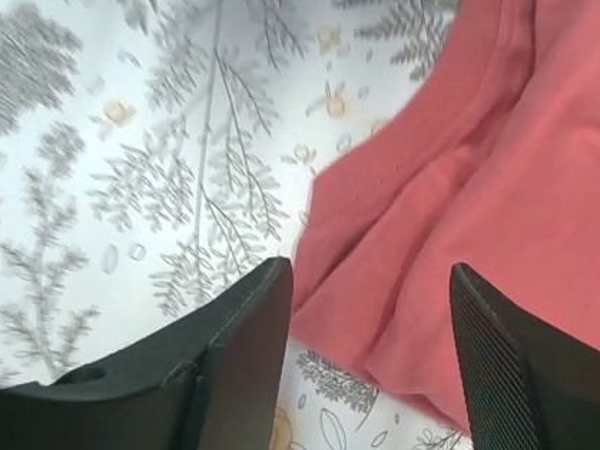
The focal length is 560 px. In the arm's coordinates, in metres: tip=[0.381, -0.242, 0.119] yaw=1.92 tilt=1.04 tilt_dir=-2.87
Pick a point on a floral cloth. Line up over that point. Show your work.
Floral cloth: pixel (163, 36)
Spot straight below the gripper: (344, 280)
Offset right in the image: about -0.081 m
Offset up in the image: about 0.108 m
Image right, in the arm's axes = (cos(yaw), sin(yaw)) = (cos(1.92), sin(1.92)) = (-0.342, 0.940)
Image up, in the arm's axes = (-sin(yaw), cos(yaw)) = (-0.940, -0.342)
Move = offset right * image right + offset up * image up = -0.081 * (-0.342, 0.940) + 0.108 * (-0.940, -0.342) = (-0.074, -0.113) m
Goal = tip + move = (0.381, -0.242) + (-0.074, -0.113) = (0.307, -0.355) m
Distance to move = sqrt((-0.074)^2 + (-0.113)^2) = 0.135 m
Lined up already (within 0.02 m)? 0.135 >= 0.02, so no
